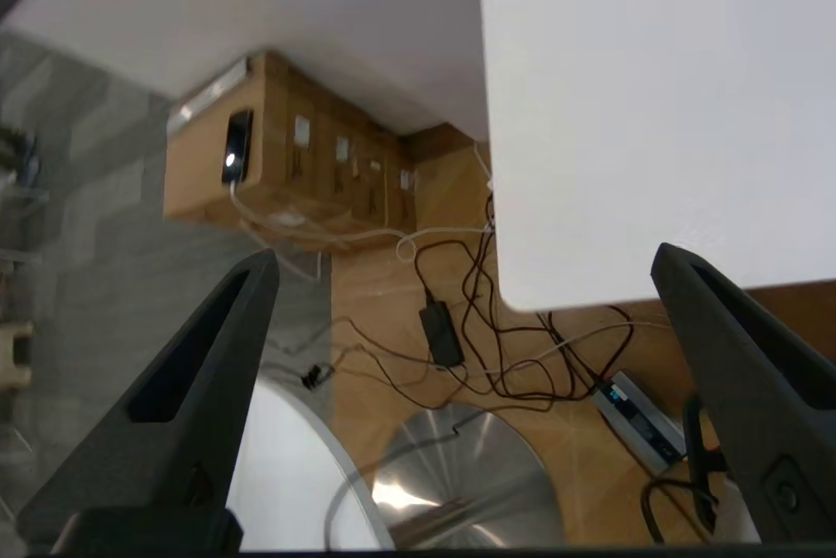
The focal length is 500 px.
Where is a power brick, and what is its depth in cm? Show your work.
Location: (440, 333)
Edge pixels: (429, 297), (450, 366)
Size in the image = √((450 - 429)² + (366 - 297)²) = 72 px
Actual size ≈ 21.6 cm
Depth = focal length · actual size / size in the image = 500 · 21.6 / 72 = 150.0 cm
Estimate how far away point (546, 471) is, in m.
1.244
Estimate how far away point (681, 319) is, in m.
0.109
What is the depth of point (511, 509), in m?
1.283
